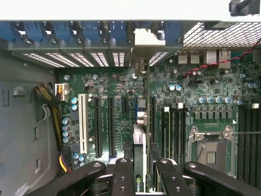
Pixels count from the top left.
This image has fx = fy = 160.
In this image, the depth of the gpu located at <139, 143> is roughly 0.14 meters.
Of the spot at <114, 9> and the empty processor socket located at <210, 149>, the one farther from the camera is the empty processor socket located at <210, 149>.
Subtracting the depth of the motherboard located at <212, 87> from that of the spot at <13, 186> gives -0.11 meters.
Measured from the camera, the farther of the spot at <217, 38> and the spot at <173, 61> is the spot at <173, 61>.
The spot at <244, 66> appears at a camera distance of 0.25 meters.
